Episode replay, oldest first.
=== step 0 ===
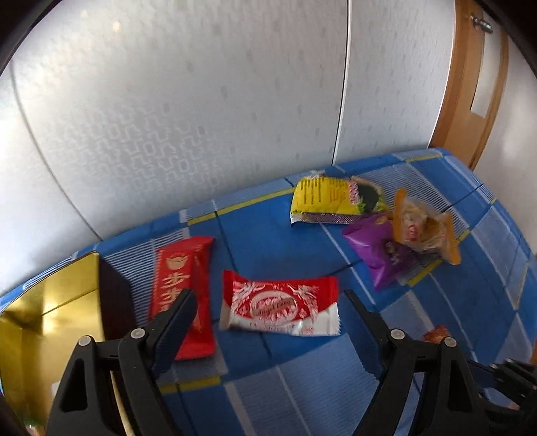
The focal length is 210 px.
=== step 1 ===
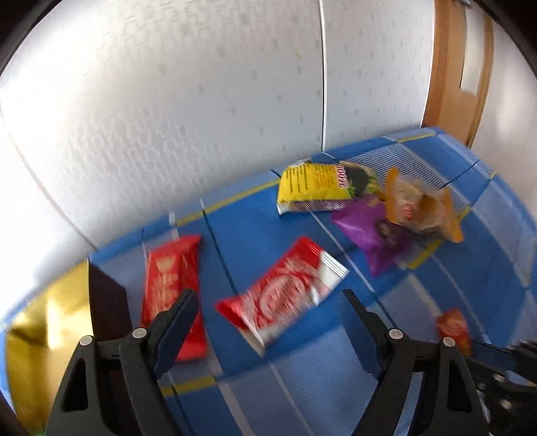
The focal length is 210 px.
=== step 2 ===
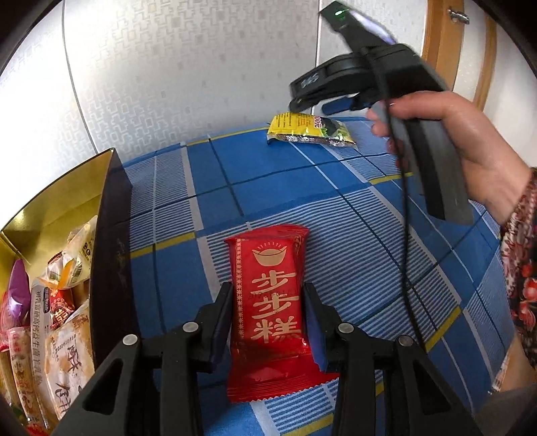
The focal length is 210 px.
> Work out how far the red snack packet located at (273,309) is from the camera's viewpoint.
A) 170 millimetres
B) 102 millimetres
B
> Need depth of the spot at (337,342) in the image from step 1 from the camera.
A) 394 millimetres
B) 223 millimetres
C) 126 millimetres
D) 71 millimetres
C
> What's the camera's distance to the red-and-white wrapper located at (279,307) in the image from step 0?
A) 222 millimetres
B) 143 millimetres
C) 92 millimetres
B
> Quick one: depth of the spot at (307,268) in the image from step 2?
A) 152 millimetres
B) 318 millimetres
A
